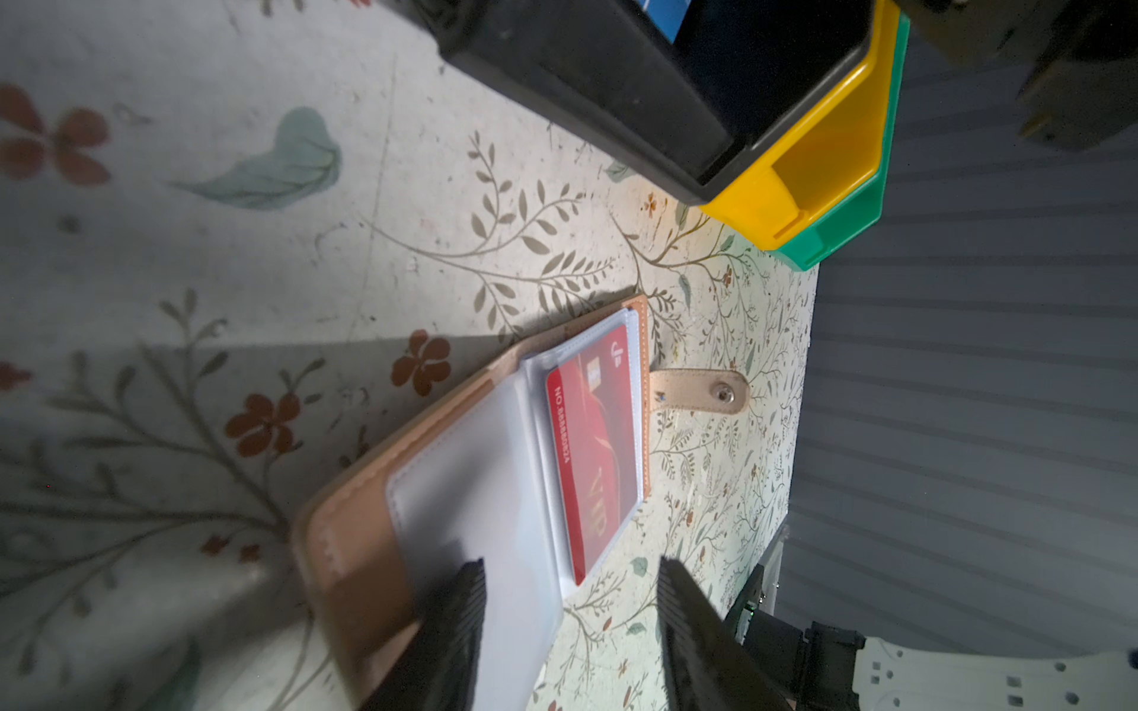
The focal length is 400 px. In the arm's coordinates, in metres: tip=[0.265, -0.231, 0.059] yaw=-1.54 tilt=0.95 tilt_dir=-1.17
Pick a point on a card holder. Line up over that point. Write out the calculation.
Card holder: pixel (344, 554)
Spot straight below the gripper: (485, 534)
Gap right in the picture ≈ -0.038 m
Gap up in the picture ≈ 0.017 m, after correcting for the viewing angle (in raw pixels, the point is below the landing spot)
Picture right, in the arm's axes = (cos(yaw), sin(yaw)) = (cos(-1.54), sin(-1.54)) = (0.031, -1.000)
Picture up, in the arm's axes = (-sin(yaw), cos(yaw)) = (1.000, 0.031)
Move = gap right × picture right + gap up × picture up = -0.038 × (0.031, -1.000) + 0.017 × (1.000, 0.031) = (0.016, 0.039) m
Goal = tip + move = (0.265, -0.231) + (0.016, 0.039) = (0.281, -0.192) m
Length of the move = √(0.016² + 0.039²) = 0.042 m
Already lined up (within 0.02 m)? 0.042 ≥ 0.02, so no
